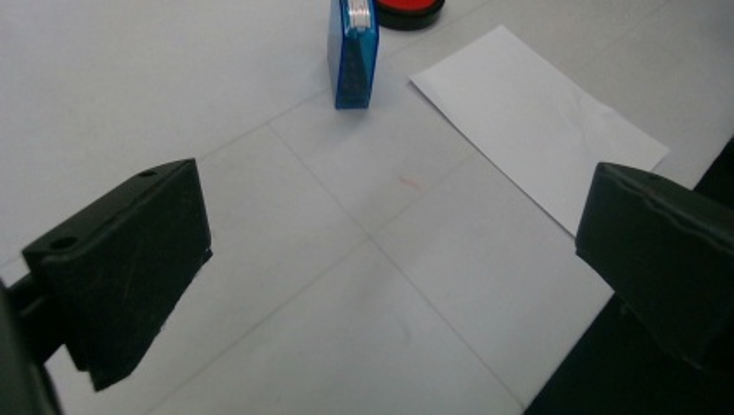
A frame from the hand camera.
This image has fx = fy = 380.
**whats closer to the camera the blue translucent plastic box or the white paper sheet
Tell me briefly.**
the blue translucent plastic box

